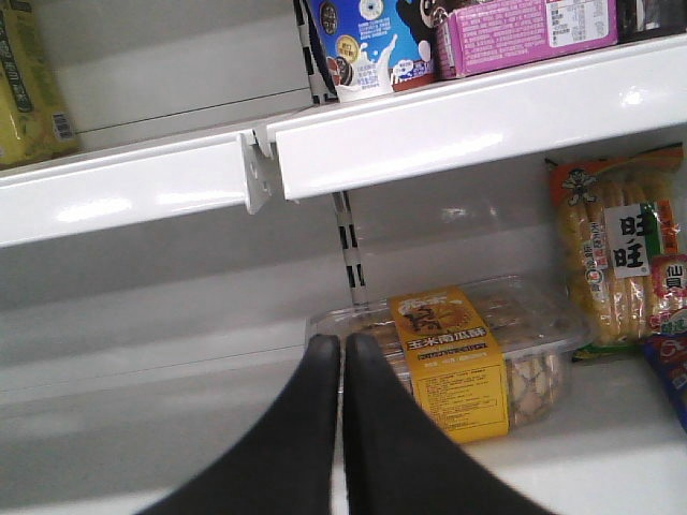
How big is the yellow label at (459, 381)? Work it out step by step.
Physical span ~ 15.1 cm
Endpoints: (434, 290), (476, 439)
Span in the image = sqrt((476 - 434)**2 + (439 - 290)**2) = 155 px
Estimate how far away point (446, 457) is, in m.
0.072
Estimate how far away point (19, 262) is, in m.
0.652
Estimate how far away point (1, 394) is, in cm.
70.9
